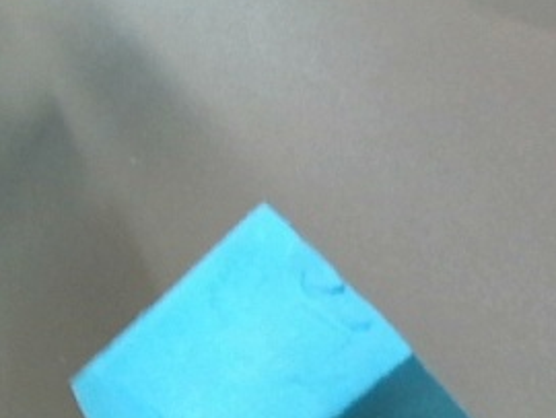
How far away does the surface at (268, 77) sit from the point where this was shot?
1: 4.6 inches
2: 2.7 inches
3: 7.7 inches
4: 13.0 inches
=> 4
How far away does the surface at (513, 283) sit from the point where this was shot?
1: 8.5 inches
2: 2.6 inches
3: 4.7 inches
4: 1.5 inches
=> 1
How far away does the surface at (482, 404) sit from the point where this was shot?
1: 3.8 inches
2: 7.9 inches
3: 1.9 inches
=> 2
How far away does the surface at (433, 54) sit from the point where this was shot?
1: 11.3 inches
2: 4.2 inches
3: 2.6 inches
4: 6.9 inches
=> 1
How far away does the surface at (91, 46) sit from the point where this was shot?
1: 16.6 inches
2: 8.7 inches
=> 1
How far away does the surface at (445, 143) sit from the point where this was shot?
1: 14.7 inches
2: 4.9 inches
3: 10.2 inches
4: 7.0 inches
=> 3
